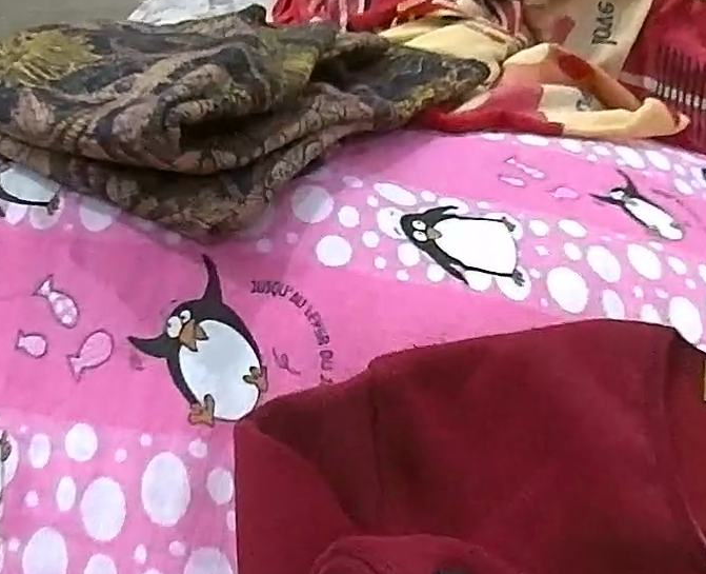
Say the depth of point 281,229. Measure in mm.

Roughly 249 millimetres from the viewpoint.

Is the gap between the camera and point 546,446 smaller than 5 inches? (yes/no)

No.

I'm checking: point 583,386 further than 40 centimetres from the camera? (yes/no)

No.

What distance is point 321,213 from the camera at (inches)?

That's 10.1 inches.

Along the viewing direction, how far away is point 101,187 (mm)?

Estimated at 234 millimetres.

